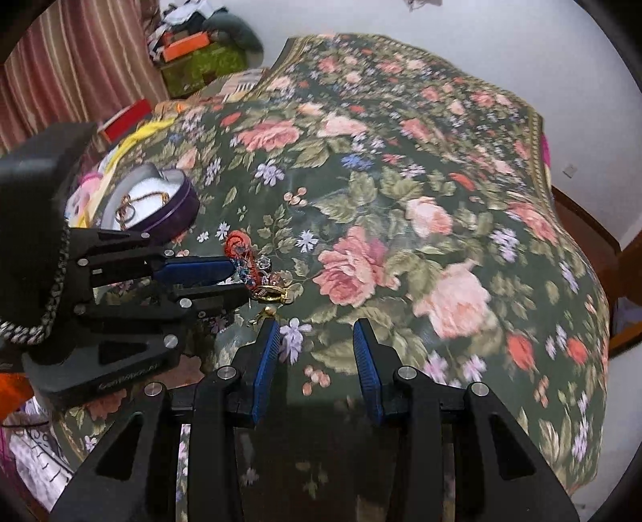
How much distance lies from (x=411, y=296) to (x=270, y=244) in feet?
0.343

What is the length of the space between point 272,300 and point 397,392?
0.350 ft

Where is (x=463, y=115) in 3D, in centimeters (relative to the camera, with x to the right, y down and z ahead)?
(33.6, -33.4, 40.2)

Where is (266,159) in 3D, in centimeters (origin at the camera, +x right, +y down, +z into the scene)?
(-4.0, -9.1, 19.8)

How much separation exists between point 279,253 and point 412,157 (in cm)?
14.0

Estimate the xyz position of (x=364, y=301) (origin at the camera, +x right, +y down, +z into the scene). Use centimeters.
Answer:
(3.0, 2.1, 14.1)

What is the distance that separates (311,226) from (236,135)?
0.466 feet

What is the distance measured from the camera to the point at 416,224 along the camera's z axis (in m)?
0.159

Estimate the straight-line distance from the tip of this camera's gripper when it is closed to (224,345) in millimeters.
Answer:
62

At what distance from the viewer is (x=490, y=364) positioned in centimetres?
8.7

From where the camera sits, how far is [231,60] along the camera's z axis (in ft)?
3.827

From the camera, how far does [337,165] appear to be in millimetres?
190

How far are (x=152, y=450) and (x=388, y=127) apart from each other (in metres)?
0.324

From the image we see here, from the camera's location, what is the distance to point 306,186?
185mm

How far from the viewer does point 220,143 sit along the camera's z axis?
0.231m

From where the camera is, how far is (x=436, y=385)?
0.230 feet

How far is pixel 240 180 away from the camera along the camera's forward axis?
0.201 m

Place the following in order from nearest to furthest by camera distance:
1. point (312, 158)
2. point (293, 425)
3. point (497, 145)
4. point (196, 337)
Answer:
point (293, 425)
point (196, 337)
point (312, 158)
point (497, 145)

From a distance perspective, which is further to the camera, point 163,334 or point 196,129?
point 196,129

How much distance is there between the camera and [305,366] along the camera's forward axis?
12.3 cm

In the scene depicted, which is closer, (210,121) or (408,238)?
(408,238)

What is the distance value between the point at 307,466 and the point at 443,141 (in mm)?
411

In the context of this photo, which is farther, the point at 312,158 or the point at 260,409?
the point at 312,158

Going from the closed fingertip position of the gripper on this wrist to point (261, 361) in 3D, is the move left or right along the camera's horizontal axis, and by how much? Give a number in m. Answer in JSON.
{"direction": "left", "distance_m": 0.021}

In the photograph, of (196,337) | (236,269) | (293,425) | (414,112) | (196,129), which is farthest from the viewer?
(414,112)

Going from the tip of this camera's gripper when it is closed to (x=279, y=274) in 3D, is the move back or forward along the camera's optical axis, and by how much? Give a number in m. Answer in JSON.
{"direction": "forward", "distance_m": 0.041}

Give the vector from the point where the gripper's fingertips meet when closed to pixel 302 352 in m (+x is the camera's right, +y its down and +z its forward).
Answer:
(-0.007, 0.011, 0.000)
